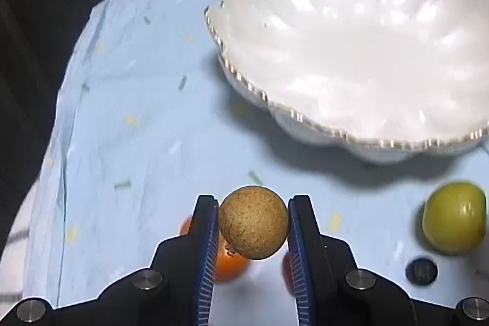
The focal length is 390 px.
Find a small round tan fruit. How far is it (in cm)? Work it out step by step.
Position in the image: (251, 213)
Edges: (253, 185), (253, 259)
Apparent size = 259 − 185 = 74 px
True size ≈ 2.2 cm
Distance from the camera = focal length × true size ÷ apparent size = 390 × 2.2 ÷ 74 = 11.6 cm
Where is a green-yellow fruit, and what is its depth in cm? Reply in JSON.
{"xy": [454, 219], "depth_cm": 20.8}
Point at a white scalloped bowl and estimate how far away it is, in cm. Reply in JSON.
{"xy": [377, 51], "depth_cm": 35.4}
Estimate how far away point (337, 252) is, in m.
0.088
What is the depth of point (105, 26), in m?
0.408
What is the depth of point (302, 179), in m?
0.279
